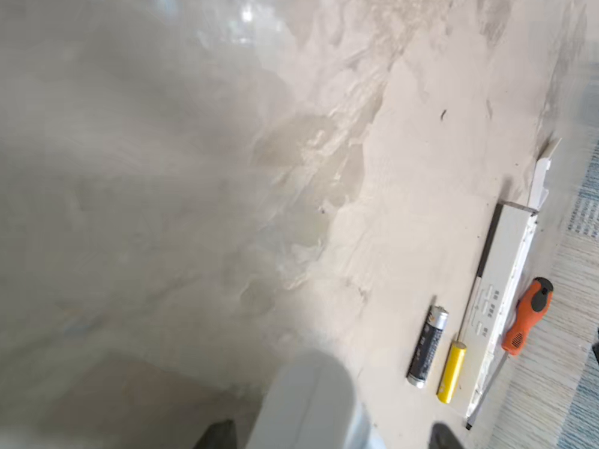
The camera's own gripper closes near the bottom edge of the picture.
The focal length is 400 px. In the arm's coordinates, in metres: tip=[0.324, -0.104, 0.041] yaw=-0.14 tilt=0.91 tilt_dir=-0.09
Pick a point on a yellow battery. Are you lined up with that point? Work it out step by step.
Yellow battery: pixel (458, 349)
Spot straight below the gripper: (240, 385)
Gap right in the image ≈ 0.183 m
Gap up in the image ≈ -0.114 m (measured in the arm's xy plane; from this camera angle, the point appears above the landing spot)
Image right, in the arm's axes = (cos(yaw), sin(yaw)) = (cos(-0.14), sin(-0.14)) = (0.990, -0.140)
Image up, in the arm's axes = (-sin(yaw), cos(yaw)) = (0.140, 0.990)
Move = gap right × image right + gap up × image up = 0.183 × (0.990, -0.140) + (-0.114) × (0.140, 0.990) = (0.165, -0.138) m
New position = tip + move = (0.324, -0.104) + (0.165, -0.138) = (0.489, -0.242) m
Length of the move = √(0.165² + (-0.138)²) = 0.215 m
Lined up (within 0.02 m)? 0.215 ≥ 0.02, so no
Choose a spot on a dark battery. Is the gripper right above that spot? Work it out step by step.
Dark battery: pixel (438, 316)
Spot straight below the gripper: (240, 385)
Gap right in the image ≈ 0.130 m
Gap up in the image ≈ -0.053 m (measured in the arm's xy plane; from this camera angle, the point appears above the landing spot)
Image right, in the arm's axes = (cos(yaw), sin(yaw)) = (cos(-0.14), sin(-0.14)) = (0.990, -0.140)
Image up, in the arm's axes = (-sin(yaw), cos(yaw)) = (0.140, 0.990)
Move = gap right × image right + gap up × image up = 0.130 × (0.990, -0.140) + (-0.053) × (0.140, 0.990) = (0.121, -0.071) m
New position = tip + move = (0.324, -0.104) + (0.121, -0.071) = (0.445, -0.175) m
Length of the move = √(0.121² + (-0.071)²) = 0.140 m
Lined up (within 0.02 m)? 0.140 ≥ 0.02, so no
